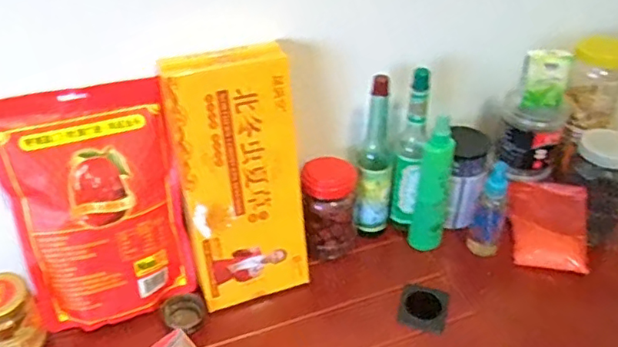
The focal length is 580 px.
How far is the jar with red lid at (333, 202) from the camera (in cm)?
76.0
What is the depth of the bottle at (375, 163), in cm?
75.1
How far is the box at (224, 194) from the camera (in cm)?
67.3
